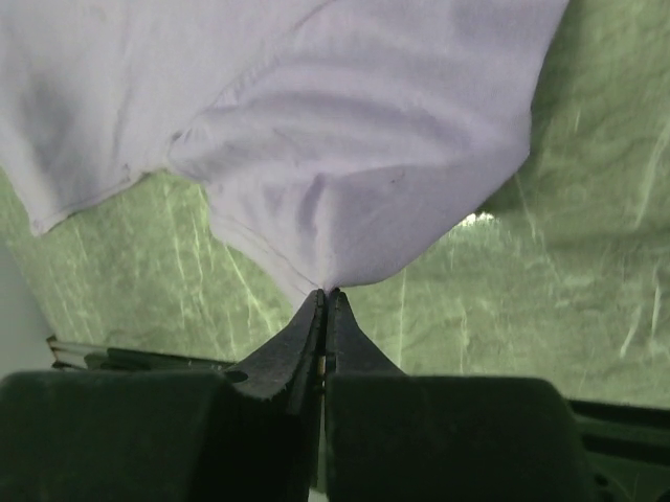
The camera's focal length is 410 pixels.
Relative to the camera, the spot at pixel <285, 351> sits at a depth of 3 inches.
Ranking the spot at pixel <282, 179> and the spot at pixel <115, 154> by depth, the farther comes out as the spot at pixel <115, 154>.
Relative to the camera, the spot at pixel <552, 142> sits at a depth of 6 inches.
